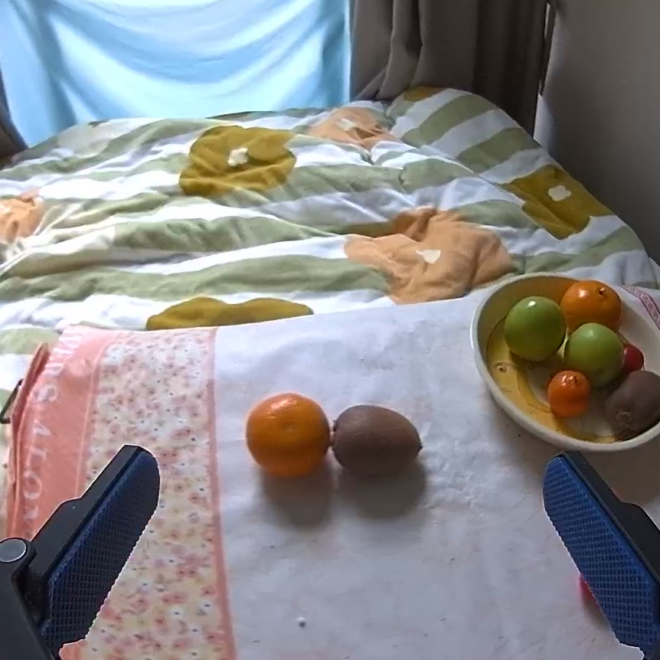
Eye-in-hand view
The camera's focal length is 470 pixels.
Which side edge, right or left, would the green apple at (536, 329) leave the frame through if it took the shortest horizontal path out?
a: left b: right
b
If the arm slides the large orange at (289, 426) to the right in the image, does that move it toward or away from the green apple?
a: toward b: away from
a
